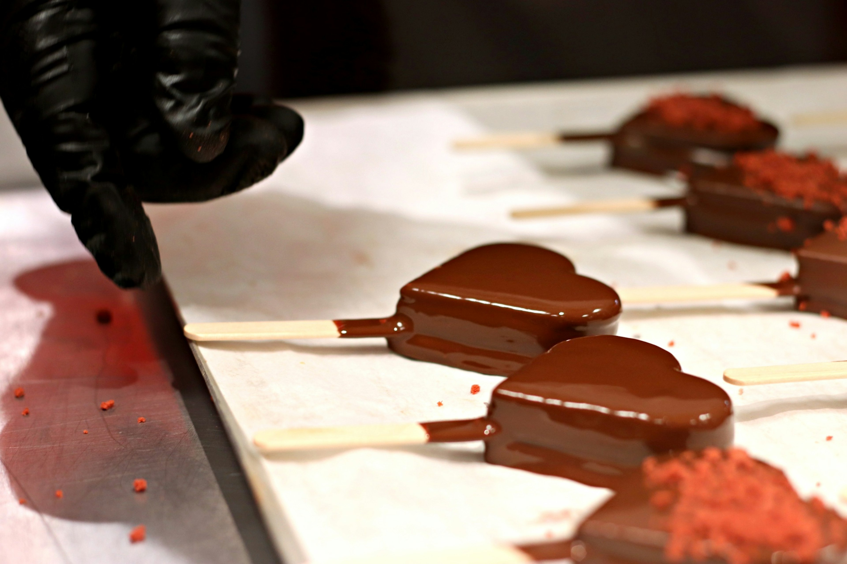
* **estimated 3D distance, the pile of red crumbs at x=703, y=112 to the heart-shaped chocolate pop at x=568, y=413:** 26.4 centimetres
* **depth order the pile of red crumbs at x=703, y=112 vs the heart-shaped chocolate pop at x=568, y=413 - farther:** the pile of red crumbs
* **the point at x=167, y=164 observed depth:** 42.9 centimetres
